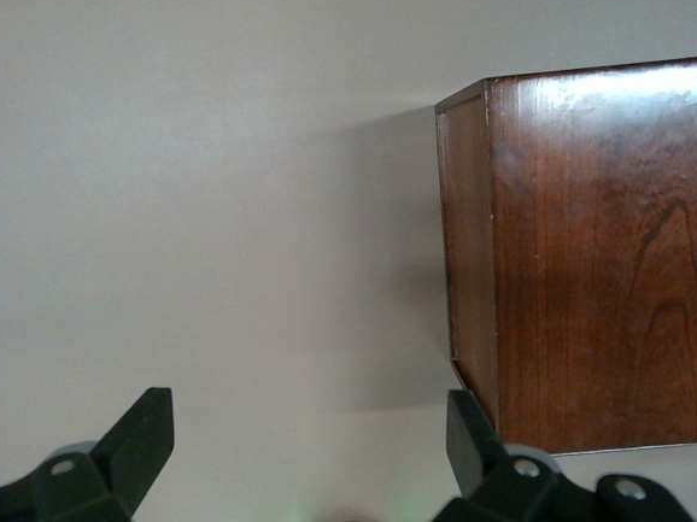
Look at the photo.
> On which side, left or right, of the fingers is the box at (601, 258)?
right
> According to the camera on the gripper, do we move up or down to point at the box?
up
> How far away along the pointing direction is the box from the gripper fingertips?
236 mm
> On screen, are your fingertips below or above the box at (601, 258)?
below
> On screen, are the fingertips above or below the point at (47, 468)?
above
